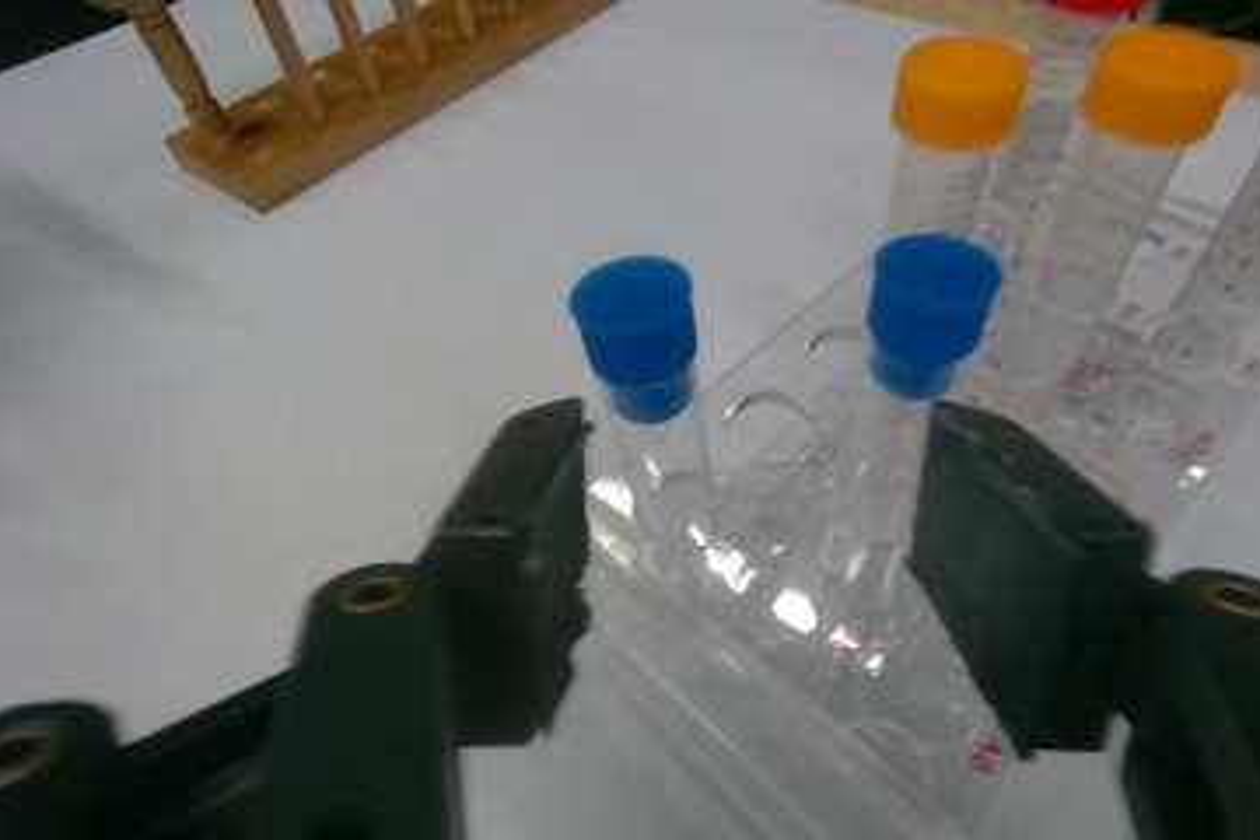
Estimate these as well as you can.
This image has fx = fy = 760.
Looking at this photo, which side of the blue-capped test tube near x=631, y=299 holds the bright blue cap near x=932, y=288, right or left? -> Right
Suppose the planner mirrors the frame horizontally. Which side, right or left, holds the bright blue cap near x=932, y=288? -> Left
